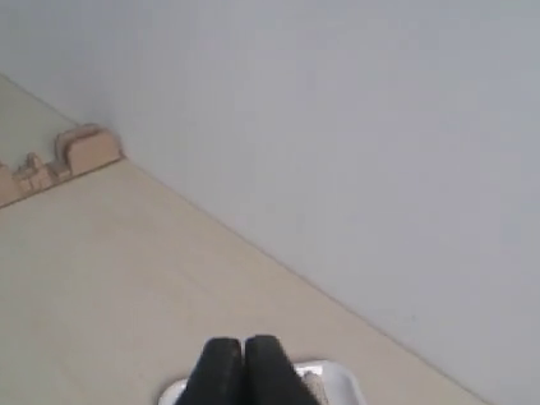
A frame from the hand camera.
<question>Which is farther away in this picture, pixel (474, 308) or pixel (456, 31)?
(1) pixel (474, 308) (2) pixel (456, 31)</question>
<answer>1</answer>
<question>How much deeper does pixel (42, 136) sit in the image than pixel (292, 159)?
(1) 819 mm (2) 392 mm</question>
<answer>2</answer>
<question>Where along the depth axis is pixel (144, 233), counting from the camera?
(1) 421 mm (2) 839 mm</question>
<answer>2</answer>
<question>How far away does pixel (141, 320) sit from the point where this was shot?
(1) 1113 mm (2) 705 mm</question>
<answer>2</answer>
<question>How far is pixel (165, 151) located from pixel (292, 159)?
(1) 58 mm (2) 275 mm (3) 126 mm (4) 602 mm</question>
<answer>2</answer>
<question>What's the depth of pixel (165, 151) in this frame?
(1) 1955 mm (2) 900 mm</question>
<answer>2</answer>
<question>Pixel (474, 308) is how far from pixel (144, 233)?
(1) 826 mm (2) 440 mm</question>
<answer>2</answer>
